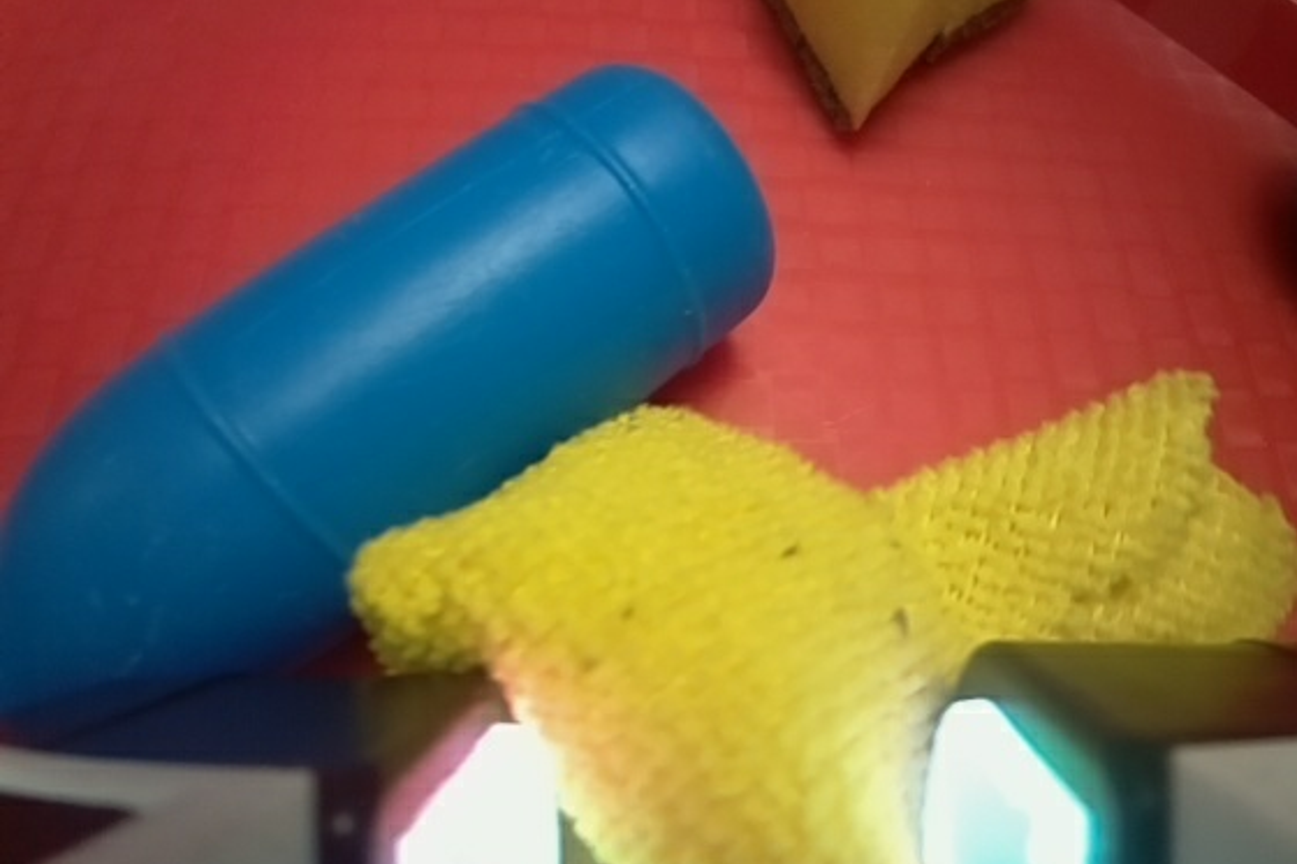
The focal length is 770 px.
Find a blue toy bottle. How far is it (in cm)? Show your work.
Pixel: (517, 295)
Opposite edges: (254, 283), (433, 513)
Size in pixels = √((433 - 254)² + (513 - 283)²) = 291 px
Real size ≈ 2.7 cm
Depth = focal length × real size / size in pixels = 770 × 2.7 / 291 = 7.1 cm
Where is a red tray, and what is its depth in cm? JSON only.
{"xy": [1057, 221], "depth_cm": 12.0}
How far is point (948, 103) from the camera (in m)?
0.13
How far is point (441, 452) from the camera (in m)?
0.07
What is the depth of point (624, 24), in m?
0.13
